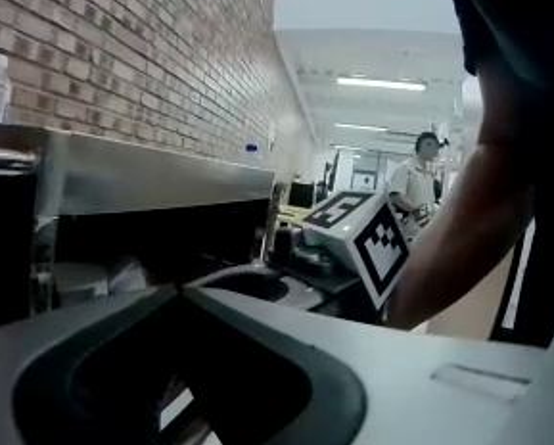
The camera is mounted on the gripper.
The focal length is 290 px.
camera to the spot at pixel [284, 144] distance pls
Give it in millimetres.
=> It's roughly 3862 mm from the lens.
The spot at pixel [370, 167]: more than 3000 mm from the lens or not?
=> yes
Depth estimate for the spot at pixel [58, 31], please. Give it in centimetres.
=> 48 cm or so.
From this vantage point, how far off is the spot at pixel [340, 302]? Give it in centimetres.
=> That's 22 cm.
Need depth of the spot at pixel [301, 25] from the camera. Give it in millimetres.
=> Maybe 2352 mm.
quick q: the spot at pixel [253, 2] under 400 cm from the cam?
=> yes
